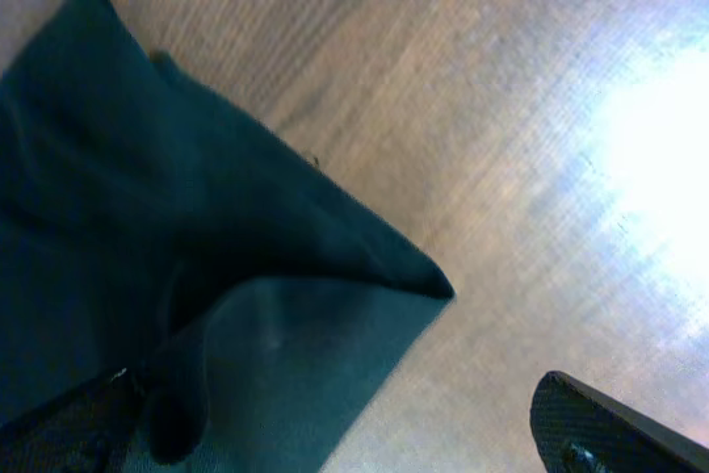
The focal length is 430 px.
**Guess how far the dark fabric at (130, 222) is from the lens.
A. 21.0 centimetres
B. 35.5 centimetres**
A

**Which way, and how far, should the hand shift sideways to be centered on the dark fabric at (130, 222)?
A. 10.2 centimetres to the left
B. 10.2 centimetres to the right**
A

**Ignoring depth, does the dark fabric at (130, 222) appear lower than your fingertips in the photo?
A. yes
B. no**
B

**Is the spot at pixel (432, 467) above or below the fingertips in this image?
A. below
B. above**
A

